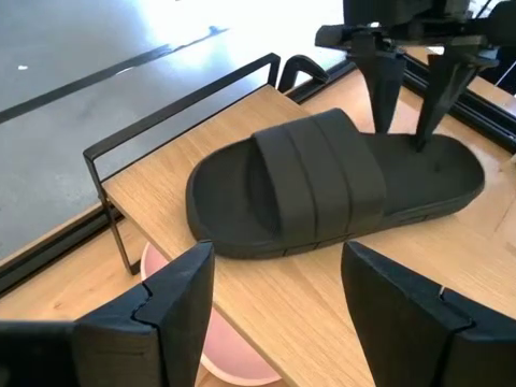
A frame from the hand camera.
Picture this frame reflected across its horizontal center line. On which side of the soft-looking pink slide seen at (231, 360), right or left, does the black slide seen at (315, 184) land? Answer: Right
Which way, right or left in the image, would the black slide seen at (315, 184) be shoved if the soft-looking pink slide seen at (231, 360) were pushed straight into it? Answer: Right
